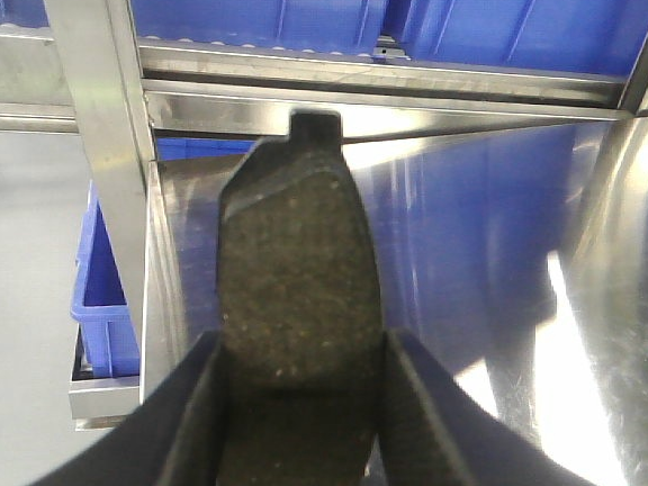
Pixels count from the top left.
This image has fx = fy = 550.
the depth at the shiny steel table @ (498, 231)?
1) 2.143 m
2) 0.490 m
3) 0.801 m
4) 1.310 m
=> 2
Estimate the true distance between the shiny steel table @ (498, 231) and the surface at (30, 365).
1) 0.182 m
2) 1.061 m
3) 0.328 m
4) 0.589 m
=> 2
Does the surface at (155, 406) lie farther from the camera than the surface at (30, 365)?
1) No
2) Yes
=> 1
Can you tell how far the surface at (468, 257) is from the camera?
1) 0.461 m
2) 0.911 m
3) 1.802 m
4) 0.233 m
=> 1
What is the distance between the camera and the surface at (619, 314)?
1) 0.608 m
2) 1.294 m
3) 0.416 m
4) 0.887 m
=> 3
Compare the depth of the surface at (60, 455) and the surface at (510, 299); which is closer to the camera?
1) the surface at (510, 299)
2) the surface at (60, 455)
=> 1
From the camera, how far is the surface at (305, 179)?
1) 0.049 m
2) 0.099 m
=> 2
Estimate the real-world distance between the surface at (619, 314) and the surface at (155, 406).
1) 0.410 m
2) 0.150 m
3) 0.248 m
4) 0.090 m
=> 1
